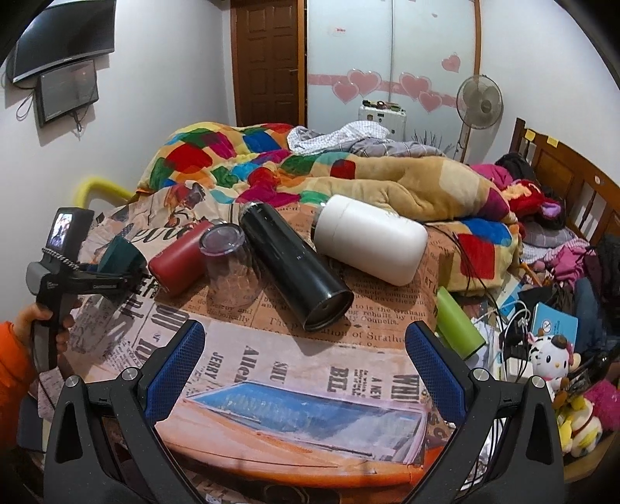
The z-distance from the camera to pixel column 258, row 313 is 11 in.
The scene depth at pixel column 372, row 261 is 11 in.
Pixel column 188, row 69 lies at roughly 60 in from the camera.
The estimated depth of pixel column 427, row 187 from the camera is 22 in.
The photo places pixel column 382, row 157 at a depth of 26 in.
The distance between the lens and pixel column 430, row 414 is 7 in.
